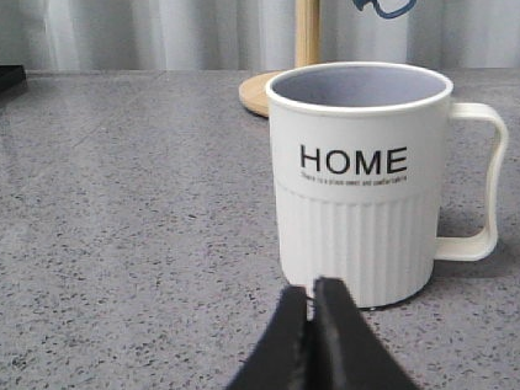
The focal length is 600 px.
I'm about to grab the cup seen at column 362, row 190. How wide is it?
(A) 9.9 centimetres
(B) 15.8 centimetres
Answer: A
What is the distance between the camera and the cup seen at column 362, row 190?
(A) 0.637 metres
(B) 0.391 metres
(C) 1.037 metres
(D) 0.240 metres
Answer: D
